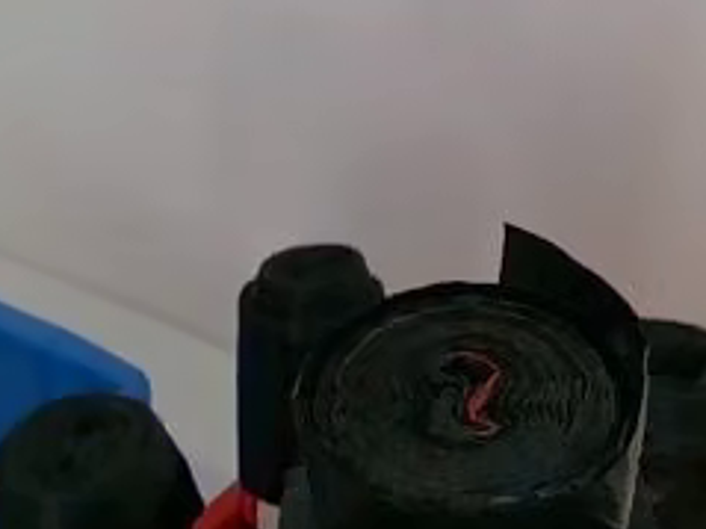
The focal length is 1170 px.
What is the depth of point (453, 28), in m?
0.463
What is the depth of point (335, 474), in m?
0.133
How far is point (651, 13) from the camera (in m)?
0.419
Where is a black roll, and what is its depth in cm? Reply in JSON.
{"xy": [471, 421], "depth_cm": 13.7}
